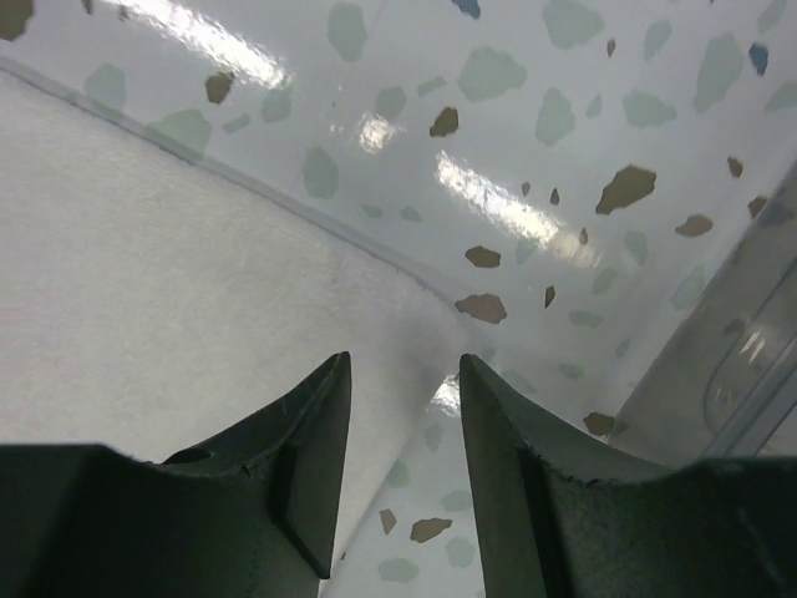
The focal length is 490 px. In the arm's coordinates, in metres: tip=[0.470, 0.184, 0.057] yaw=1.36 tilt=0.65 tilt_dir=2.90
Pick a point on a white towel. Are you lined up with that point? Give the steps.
White towel: pixel (169, 302)
Where the gripper would land if it went straight down: (402, 323)
Offset right in the picture ≈ -0.093 m
Offset up in the picture ≈ 0.010 m
Picture right, in the arm's axes = (cos(yaw), sin(yaw)) = (cos(1.36), sin(1.36)) = (0.209, 0.978)
Picture up, in the arm's axes = (-sin(yaw), cos(yaw)) = (-0.978, 0.209)
Move = offset right * picture right + offset up * picture up = -0.093 * (0.209, 0.978) + 0.010 * (-0.978, 0.209) = (-0.029, -0.089) m
Goal = tip + move = (0.470, 0.184) + (-0.029, -0.089) = (0.441, 0.095) m
Length of the move = sqrt((-0.029)^2 + (-0.089)^2) = 0.094 m
Lined up (within 0.02 m)? 0.094 >= 0.02, so no
